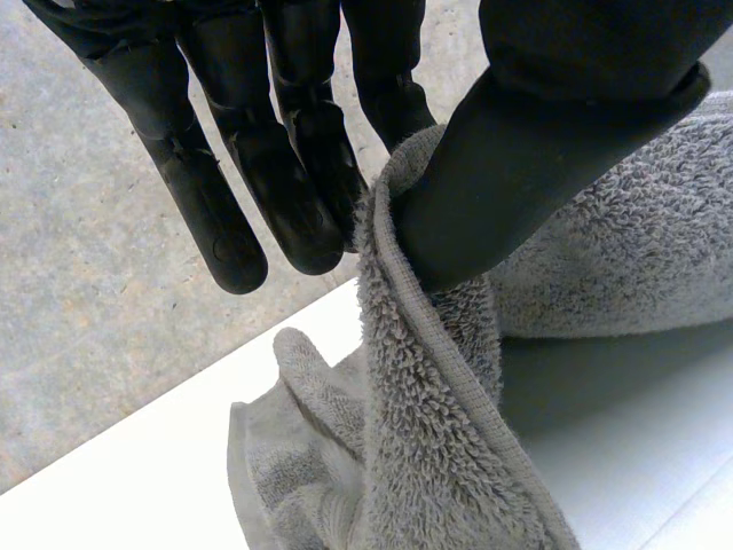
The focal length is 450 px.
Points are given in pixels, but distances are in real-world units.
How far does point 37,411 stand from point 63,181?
296 mm

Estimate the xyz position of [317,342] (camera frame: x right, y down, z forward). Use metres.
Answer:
(-0.059, 0.075, 0.533)

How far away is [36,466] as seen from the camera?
1.905ft

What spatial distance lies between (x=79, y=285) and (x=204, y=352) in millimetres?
180

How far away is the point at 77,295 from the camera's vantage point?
570 mm

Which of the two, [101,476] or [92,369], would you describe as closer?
[101,476]

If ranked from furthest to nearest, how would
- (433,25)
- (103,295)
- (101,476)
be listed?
(433,25), (103,295), (101,476)

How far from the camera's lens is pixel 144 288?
1.964 feet

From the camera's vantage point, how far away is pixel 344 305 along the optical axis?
610 mm

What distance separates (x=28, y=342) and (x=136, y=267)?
156 millimetres

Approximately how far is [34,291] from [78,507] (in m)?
0.270

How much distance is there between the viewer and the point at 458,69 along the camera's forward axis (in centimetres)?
72.7

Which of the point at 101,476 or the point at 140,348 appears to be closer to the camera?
the point at 101,476

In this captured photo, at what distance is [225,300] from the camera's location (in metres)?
0.640

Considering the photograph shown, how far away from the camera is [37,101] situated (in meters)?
0.527

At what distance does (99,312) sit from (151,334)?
0.230 feet

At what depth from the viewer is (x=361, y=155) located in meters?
0.686

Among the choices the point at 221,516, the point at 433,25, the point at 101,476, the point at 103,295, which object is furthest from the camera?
the point at 433,25

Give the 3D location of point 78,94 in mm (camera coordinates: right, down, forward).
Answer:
(-351, -224, 541)

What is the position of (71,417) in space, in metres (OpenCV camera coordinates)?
(-0.391, 0.183, 0.588)

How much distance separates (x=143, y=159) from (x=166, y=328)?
0.740ft

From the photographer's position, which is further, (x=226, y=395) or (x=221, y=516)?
(x=226, y=395)

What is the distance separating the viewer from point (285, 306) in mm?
675
